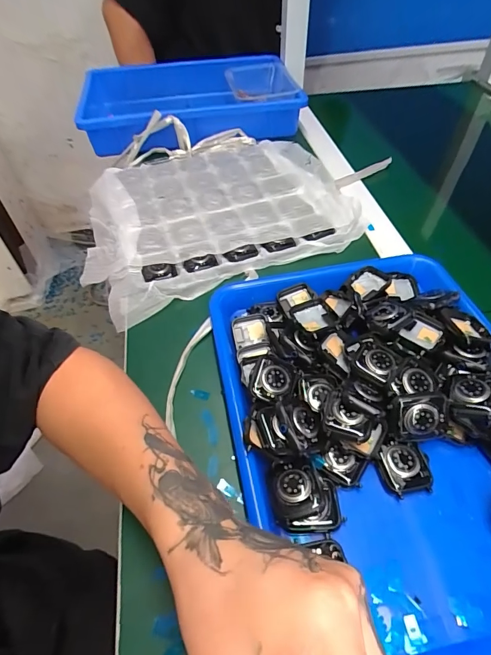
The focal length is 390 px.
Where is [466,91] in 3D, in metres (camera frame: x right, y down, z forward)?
(0.476, -0.507, 0.830)

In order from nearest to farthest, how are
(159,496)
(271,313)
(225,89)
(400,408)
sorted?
(159,496) < (400,408) < (271,313) < (225,89)

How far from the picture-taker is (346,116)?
900 millimetres

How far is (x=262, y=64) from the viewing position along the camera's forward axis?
0.735 m

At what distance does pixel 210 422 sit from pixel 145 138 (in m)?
0.520

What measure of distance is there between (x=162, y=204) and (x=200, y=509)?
1.425 feet

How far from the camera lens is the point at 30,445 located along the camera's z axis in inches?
40.59

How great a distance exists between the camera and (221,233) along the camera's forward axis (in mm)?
483

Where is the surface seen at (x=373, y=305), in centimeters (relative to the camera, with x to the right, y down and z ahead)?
(12.6, -2.1, 38.0)

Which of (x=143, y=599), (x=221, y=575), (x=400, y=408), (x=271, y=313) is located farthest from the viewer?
(x=271, y=313)

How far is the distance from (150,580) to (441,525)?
0.678ft

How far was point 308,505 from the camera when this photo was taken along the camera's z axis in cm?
26.8

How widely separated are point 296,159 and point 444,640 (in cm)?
56.7

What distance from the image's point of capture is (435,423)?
0.963 feet

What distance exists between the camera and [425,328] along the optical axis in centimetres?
34.9

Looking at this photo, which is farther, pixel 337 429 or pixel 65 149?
pixel 65 149

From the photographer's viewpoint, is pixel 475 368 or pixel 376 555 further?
pixel 475 368

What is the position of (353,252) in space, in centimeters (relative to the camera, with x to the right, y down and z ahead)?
(13.5, -9.4, 48.3)

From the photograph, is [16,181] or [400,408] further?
[16,181]

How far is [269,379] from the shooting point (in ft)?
1.053

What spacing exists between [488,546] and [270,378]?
0.620ft

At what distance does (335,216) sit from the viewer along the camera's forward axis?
48.0cm

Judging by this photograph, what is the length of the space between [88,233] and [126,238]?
128.3cm
